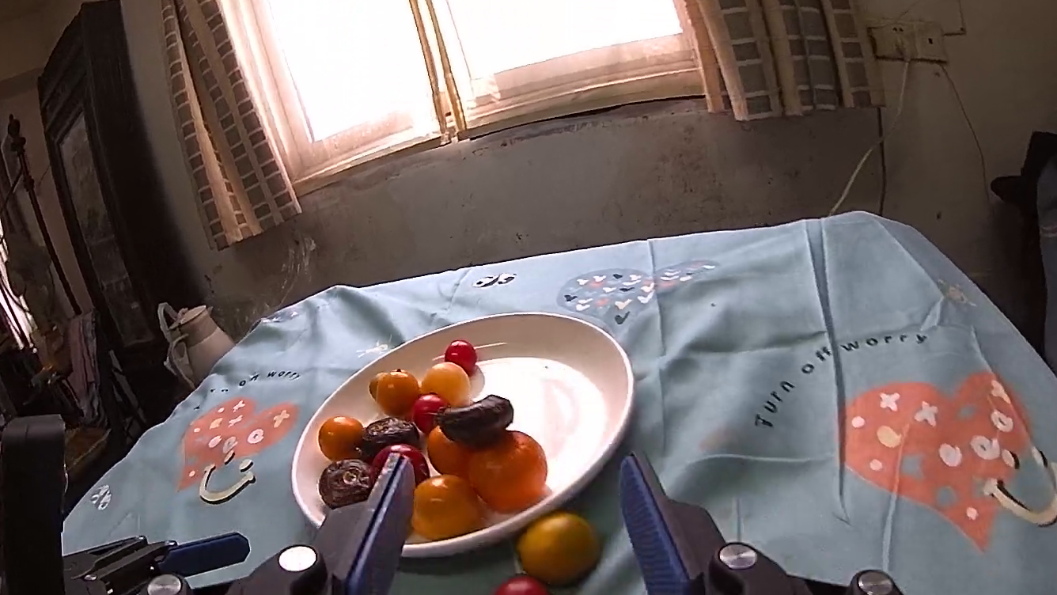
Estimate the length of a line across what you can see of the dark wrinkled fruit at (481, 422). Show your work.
Real span: about 4.1 cm
Edges: (444, 434), (512, 414)
Span in the image = sqrt((512 - 444)^2 + (434 - 414)^2) = 71 px
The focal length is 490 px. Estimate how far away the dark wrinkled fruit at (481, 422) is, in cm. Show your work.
Distance = focal length * real span / span in the image = 490 * 4.1 / 71 = 28.3 cm
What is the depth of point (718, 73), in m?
0.730
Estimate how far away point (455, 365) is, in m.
0.388
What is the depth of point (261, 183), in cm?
107.5
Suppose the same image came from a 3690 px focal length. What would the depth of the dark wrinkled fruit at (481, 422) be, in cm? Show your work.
Distance = focal length * real span / span in the image = 3690 * 4.1 / 71 = 213.1 cm
